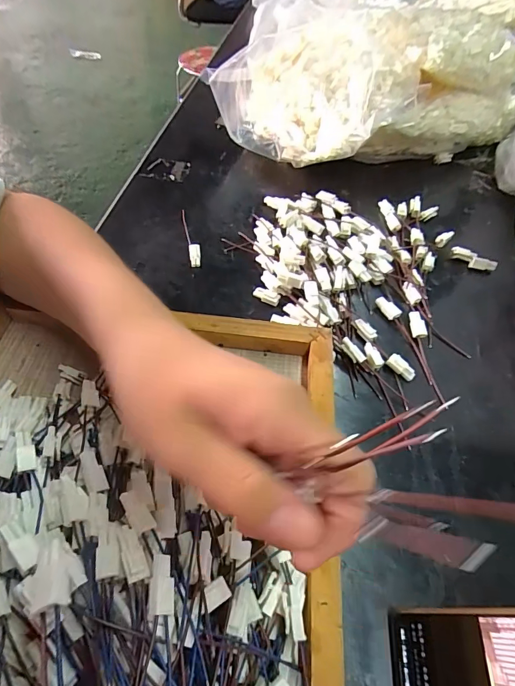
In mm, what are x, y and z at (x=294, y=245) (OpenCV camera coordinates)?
(36, -99, 419)

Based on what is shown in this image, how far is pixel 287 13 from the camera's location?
0.715 metres

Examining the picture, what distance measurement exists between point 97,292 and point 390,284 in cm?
30.5

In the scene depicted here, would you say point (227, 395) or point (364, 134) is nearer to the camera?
point (227, 395)

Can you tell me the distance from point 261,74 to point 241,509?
635 mm

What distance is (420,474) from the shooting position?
0.953 ft

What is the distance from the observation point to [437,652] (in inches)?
7.50

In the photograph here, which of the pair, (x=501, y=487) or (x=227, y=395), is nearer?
(x=227, y=395)

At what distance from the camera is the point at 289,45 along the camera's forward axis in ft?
1.944

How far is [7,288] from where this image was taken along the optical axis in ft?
1.019

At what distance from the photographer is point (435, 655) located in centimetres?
19.1

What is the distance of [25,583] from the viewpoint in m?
0.157

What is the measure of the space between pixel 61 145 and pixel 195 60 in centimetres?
108.5

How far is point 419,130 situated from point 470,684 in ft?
1.859

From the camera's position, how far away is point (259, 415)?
0.475ft

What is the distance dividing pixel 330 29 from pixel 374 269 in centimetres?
36.2

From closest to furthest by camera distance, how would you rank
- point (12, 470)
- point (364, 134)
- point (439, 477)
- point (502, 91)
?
1. point (12, 470)
2. point (439, 477)
3. point (364, 134)
4. point (502, 91)

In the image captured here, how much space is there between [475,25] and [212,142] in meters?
0.362

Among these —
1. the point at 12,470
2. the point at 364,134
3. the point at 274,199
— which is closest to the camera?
the point at 12,470

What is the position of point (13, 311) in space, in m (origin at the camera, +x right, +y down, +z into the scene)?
(-0.212, -0.026, 0.324)

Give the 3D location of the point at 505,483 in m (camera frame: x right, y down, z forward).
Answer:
(0.187, 0.109, 0.299)

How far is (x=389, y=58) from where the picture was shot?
519 mm

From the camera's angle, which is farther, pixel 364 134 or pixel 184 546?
pixel 364 134
